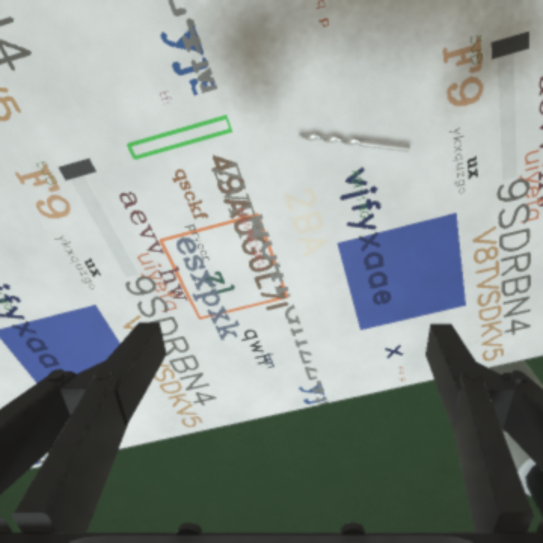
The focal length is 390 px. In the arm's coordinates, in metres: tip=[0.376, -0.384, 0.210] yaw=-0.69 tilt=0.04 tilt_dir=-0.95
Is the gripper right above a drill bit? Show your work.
Drill bit: at (358, 142)
Spot straight below the gripper: (300, 210)
Error right in the image ≈ 0.043 m
Error up in the image ≈ 0.052 m
Image right, in the arm's axes = (cos(yaw), sin(yaw)) = (cos(-0.69), sin(-0.69)) = (0.771, -0.637)
Image up, in the arm's axes = (-sin(yaw), cos(yaw)) = (0.637, 0.771)
Move = error right × image right + error up × image up = 0.043 × (0.771, -0.637) + 0.052 × (0.637, 0.771) = (0.066, 0.013) m
Target = tip + move = (0.376, -0.384) + (0.066, 0.013) = (0.442, -0.371) m
Distance to move = √(0.066² + 0.013²) = 0.067 m
Lined up (within 0.02 m)? 0.067 ≥ 0.02, so no
